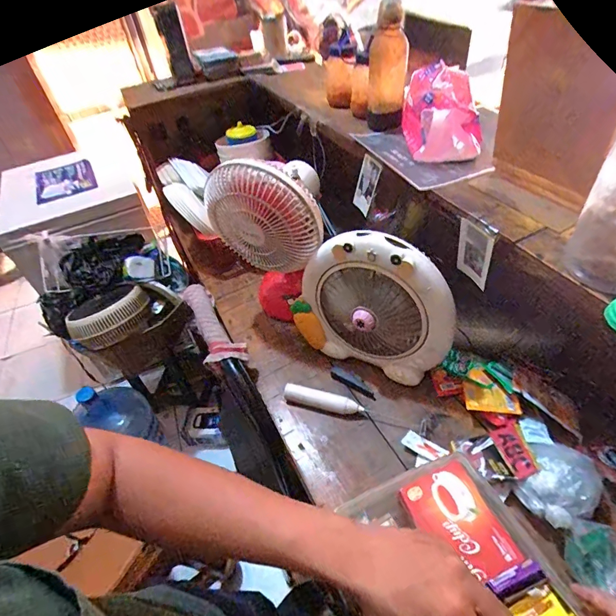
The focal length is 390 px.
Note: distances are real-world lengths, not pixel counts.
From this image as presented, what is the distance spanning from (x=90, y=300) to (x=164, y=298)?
228 millimetres

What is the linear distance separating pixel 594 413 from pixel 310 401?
42.9 centimetres

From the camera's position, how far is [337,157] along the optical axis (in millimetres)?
858

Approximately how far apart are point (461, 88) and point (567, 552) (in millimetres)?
657

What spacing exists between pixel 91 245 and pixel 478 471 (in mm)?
1204

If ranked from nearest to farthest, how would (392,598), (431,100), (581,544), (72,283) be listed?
(392,598)
(581,544)
(431,100)
(72,283)

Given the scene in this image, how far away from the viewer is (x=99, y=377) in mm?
1658

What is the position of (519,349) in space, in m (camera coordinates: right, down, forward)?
(0.349, 0.068, 0.651)

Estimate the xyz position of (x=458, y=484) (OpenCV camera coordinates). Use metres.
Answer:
(0.185, 0.218, 0.486)

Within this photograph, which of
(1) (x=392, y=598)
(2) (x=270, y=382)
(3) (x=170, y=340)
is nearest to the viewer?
(1) (x=392, y=598)

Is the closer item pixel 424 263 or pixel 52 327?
pixel 424 263

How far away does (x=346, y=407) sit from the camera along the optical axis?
650 mm

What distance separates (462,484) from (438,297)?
0.24 meters

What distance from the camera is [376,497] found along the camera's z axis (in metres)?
0.50

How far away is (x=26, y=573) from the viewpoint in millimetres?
224

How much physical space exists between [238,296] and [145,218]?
779 millimetres

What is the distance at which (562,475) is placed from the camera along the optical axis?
496mm

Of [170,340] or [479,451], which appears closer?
[479,451]

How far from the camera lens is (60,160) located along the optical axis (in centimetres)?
165.9

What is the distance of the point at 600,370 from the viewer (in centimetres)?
58.9

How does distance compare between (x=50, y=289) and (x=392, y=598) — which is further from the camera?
(x=50, y=289)

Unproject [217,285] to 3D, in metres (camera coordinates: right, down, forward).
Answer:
(-0.219, -0.055, 0.951)

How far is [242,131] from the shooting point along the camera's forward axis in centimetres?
102.3
